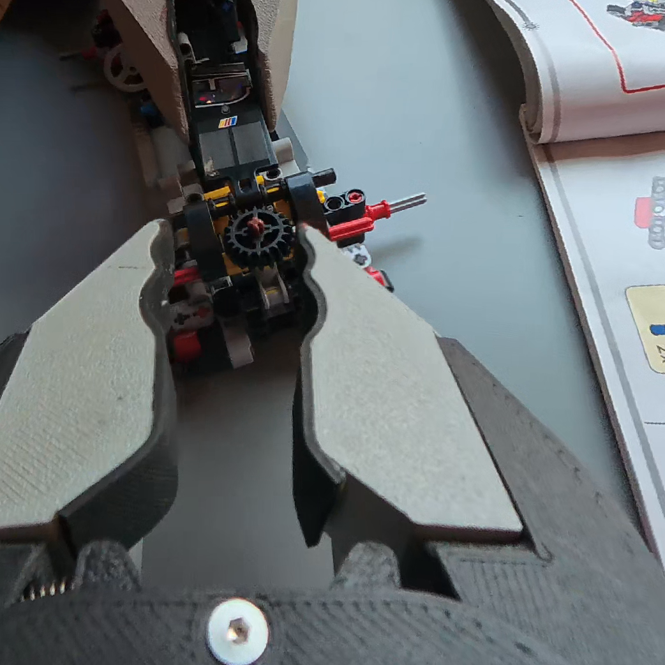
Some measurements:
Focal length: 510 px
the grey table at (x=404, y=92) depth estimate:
24.7 centimetres
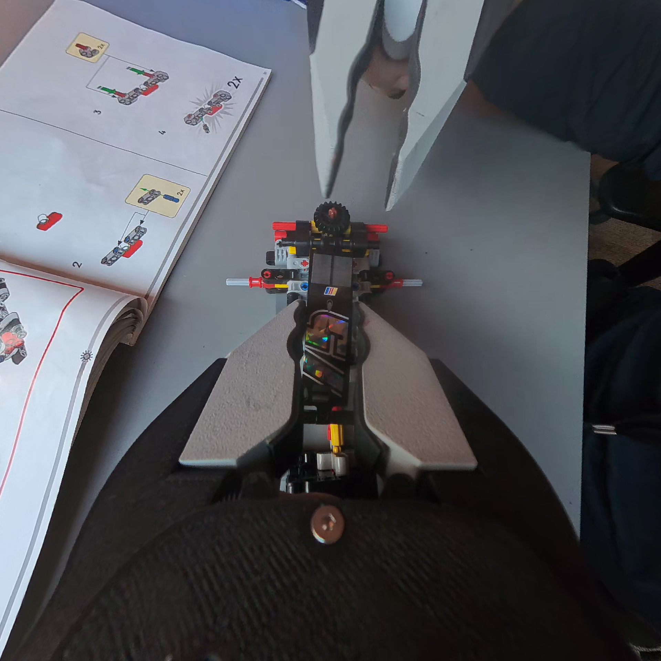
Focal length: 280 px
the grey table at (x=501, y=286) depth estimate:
22.5 centimetres
